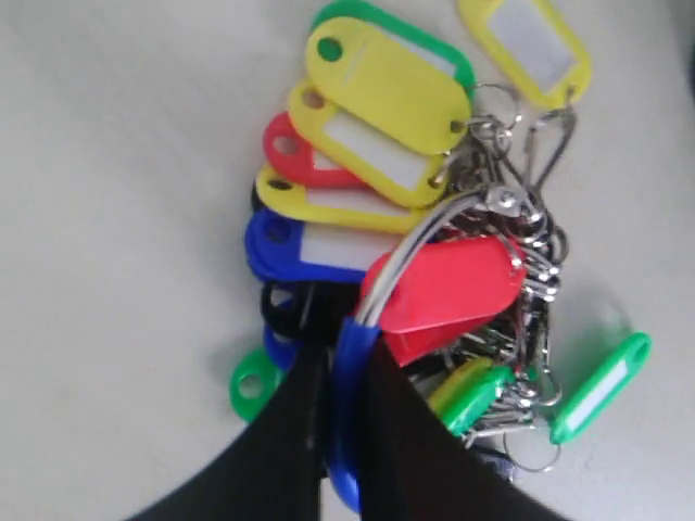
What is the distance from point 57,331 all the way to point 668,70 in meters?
0.195

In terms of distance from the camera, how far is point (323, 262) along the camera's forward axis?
13.3 cm

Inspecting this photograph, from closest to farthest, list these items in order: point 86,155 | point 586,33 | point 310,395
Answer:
point 310,395 < point 86,155 < point 586,33

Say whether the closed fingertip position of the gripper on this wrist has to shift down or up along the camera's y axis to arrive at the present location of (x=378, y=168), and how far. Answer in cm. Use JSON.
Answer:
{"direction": "up", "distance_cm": 4.9}

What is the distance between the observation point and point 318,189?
13.6 centimetres

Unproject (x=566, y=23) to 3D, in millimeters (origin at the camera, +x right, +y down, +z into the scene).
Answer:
(64, -63, 158)

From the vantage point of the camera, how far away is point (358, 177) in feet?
0.442

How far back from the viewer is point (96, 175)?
0.443 ft

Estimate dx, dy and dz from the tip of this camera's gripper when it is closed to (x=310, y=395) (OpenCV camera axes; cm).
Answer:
(-0.6, -0.5, -3.0)

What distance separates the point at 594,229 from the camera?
0.174m

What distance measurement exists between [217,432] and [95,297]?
0.052m

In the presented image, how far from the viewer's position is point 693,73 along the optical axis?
0.565 feet

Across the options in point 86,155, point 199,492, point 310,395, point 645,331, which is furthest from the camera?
point 645,331

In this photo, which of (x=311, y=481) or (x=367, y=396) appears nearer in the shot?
(x=311, y=481)

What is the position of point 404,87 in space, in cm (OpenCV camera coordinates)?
(1.5, -3.9, 13.8)

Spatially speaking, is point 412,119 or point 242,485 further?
point 412,119

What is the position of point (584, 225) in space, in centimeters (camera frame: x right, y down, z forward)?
(7.7, -0.4, 17.3)

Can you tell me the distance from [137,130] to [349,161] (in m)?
0.054

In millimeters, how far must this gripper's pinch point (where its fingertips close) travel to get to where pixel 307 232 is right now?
38

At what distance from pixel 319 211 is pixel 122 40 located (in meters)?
0.063

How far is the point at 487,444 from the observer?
174mm

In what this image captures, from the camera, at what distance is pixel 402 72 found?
13.8 centimetres

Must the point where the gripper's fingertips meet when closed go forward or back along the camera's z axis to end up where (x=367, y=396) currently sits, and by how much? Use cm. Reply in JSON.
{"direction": "back", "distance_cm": 2.8}

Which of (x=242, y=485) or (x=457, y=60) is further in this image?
(x=457, y=60)

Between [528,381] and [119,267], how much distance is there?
119mm

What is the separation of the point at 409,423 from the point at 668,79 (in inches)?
5.89

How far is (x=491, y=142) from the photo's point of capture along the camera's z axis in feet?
0.491
